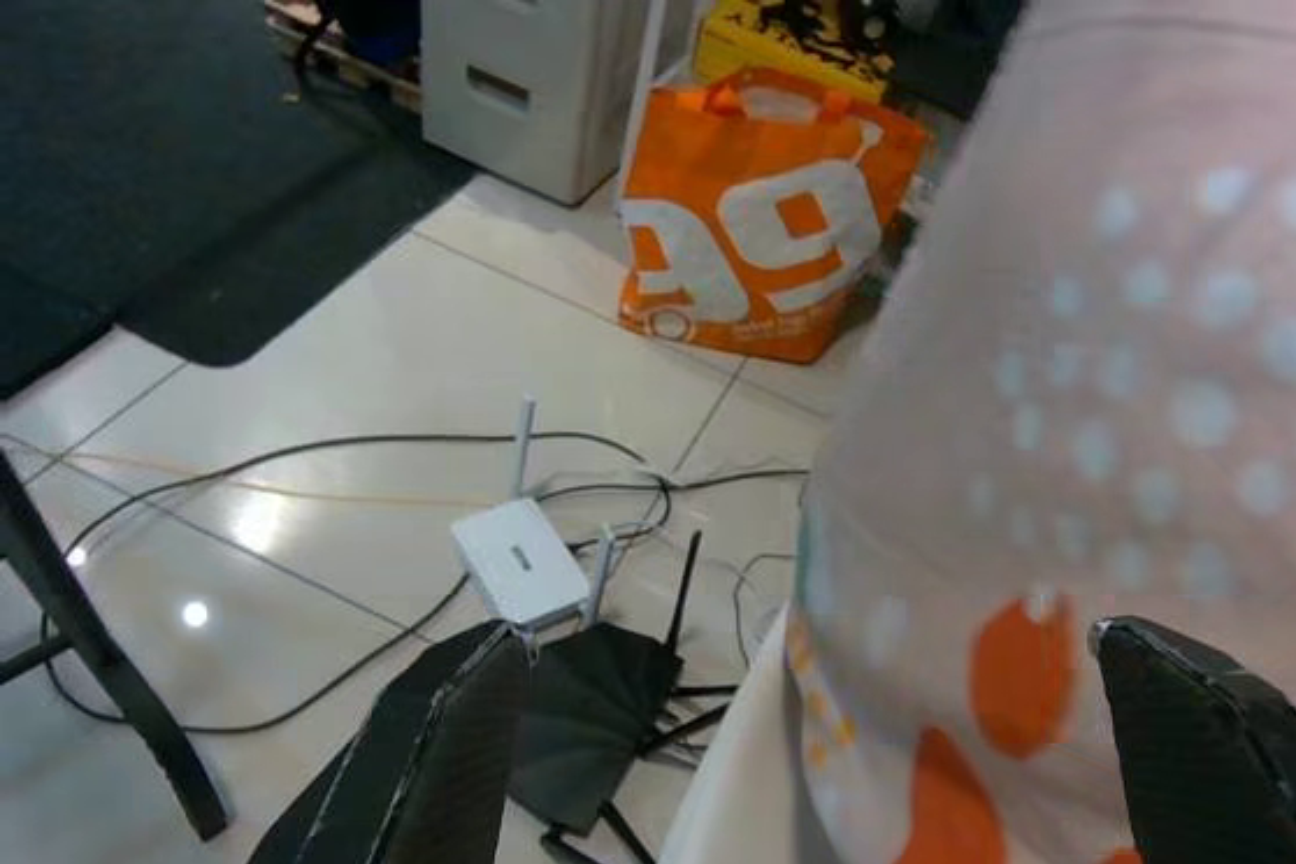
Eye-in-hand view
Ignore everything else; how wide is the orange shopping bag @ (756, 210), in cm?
roughly 32.6 centimetres

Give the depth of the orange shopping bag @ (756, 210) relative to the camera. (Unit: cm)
roughly 115.2 centimetres

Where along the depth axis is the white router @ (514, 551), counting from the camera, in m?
roughly 1.012 metres

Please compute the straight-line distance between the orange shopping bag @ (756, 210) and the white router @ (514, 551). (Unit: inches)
roughly 20.1 inches

